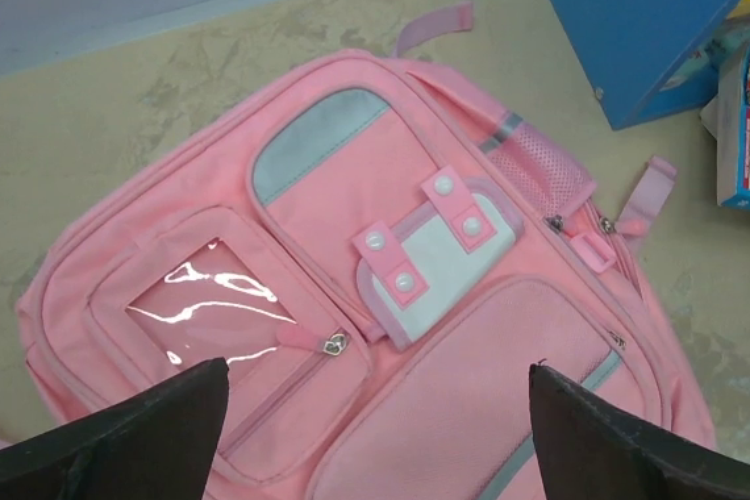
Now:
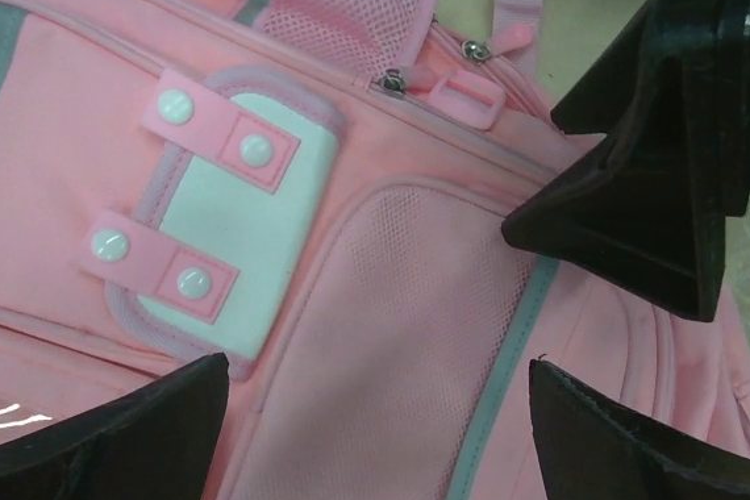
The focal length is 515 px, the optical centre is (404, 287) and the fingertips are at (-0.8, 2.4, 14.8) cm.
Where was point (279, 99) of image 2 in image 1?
[495, 205]
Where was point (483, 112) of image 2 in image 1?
[600, 263]
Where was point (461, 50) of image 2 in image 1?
[598, 221]
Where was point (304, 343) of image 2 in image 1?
[448, 346]
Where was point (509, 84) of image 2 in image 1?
[620, 254]
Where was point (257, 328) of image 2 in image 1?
[424, 324]
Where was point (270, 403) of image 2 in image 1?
[414, 371]
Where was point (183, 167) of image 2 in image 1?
[429, 218]
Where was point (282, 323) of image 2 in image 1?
[437, 329]
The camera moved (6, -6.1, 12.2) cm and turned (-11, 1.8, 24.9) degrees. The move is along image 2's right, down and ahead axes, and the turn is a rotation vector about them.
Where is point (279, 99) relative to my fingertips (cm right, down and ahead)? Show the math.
Match in image 1: (495, 205)
Lens distortion: small
With the camera's turn undone = (495, 205) rotated by (11, -1.8, -24.9) degrees = (416, 73)
Parallax in x = 416 - 279 = 137 px
Pixels from centre = 416 - 404 = 12 px
Depth = (focal length * move right - pixels from centre * move ahead) / parallax = (515 * 6 - 12 * 12.2) / 137 = (3090 - 146.4) / 137 = 2943.6 / 137 = 21.5 cm
Right of the camera = (x - centre x) * depth / focal length = (279 - 404) * 21.5 / 515 = -5.2 cm
Down from the camera = (y - centre y) * depth / focal length = (99 - 287) * 21.5 / 515 = -7.8 cm
Offset = (right, down, depth) - fingertips = (-5.2, -7.8, 21.5) - (-0.8, 2.4, 14.8) = (-4.4, -10.2, 6.7) cm
If I closed now, would that point be between the fingertips? no
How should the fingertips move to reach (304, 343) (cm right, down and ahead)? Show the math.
Match in image 1: (448, 346)
Lens distortion: small
With the camera's turn undone = (448, 346) rotated by (11, -1.8, -24.9) degrees = (432, 229)
Parallax in x = 432 - 304 = 128 px
Pixels from centre = 432 - 404 = 28 px
Depth = (focal length * move right - pixels from centre * move ahead) / parallax = (515 * 6 - 28 * 12.2) / 128 = (3090 - 341.6) / 128 = 2748.4 / 128 = 21.5 cm
Right of the camera = (x - centre x) * depth / focal length = (304 - 404) * 21.5 / 515 = -4.2 cm
Down from the camera = (y - centre y) * depth / focal length = (343 - 287) * 21.5 / 515 = 2.3 cm
Offset = (right, down, depth) - fingertips = (-4.2, 2.3, 21.5) - (-0.8, 2.4, 14.8) = (-3.4, -0.1, 6.7) cm
If I closed now, would that point be between the fingertips? no
